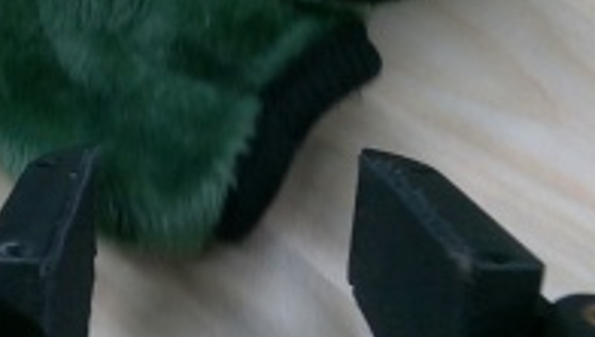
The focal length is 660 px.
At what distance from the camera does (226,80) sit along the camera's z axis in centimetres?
11.7

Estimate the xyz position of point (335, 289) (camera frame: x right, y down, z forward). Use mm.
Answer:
(6, 22, 124)

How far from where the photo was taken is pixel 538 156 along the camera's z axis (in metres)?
0.144

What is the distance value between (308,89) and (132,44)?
34 millimetres

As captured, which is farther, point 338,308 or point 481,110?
point 481,110

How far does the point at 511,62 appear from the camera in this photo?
0.510 feet

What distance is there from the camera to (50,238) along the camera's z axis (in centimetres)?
6.6

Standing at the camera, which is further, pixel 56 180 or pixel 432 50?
pixel 432 50

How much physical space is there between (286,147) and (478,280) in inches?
1.98

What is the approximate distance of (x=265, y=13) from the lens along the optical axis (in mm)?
119

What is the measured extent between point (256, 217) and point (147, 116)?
0.026 metres

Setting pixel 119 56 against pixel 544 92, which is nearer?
pixel 119 56

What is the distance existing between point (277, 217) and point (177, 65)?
0.115 feet

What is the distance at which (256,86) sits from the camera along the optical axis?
0.115 m

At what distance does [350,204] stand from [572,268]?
0.132 ft

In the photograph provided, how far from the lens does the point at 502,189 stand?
0.455 feet

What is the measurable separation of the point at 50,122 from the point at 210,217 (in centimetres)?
3.6

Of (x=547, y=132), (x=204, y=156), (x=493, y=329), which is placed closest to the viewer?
(x=493, y=329)

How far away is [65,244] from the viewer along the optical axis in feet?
0.220

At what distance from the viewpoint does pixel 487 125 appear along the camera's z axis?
14.6cm

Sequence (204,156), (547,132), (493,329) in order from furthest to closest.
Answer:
(547,132), (204,156), (493,329)

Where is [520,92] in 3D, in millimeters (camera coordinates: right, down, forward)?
(46, -16, 151)

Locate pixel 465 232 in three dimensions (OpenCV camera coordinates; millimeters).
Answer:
(18, 7, 77)
